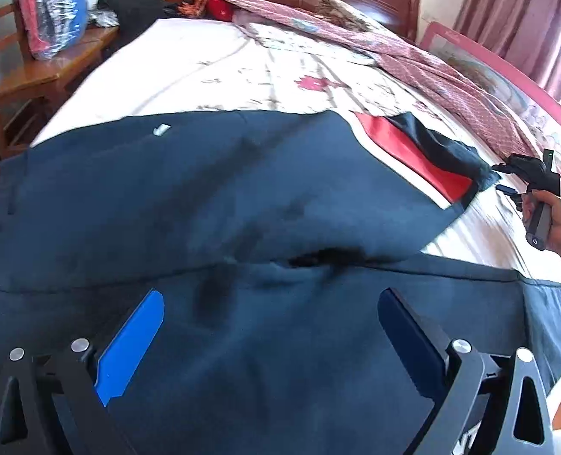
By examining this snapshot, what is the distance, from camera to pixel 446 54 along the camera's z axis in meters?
1.238

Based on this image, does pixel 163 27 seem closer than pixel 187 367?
No

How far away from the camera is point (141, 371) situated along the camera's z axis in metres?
0.109

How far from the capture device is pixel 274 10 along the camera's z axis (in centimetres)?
80.6

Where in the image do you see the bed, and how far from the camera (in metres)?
[201, 68], 0.404 metres

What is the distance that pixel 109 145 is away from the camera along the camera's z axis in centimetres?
18.3

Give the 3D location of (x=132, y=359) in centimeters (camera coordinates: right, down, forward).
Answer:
(-5.1, 4.7, 7.3)

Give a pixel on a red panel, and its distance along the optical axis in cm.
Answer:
[411,154], 35.1 cm

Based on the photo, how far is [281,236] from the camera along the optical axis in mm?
174

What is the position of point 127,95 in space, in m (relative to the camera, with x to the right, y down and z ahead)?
(-0.222, -0.192, 0.300)

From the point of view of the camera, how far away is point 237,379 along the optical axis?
121mm

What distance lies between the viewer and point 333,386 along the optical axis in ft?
0.436

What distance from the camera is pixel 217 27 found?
0.732m

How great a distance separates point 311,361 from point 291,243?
0.256 feet

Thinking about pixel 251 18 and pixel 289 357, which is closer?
pixel 289 357

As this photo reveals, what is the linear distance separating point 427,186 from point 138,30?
1242 mm

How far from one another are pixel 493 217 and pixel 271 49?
67.6cm

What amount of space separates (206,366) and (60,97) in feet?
2.541

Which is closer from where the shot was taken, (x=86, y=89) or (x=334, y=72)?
(x=86, y=89)
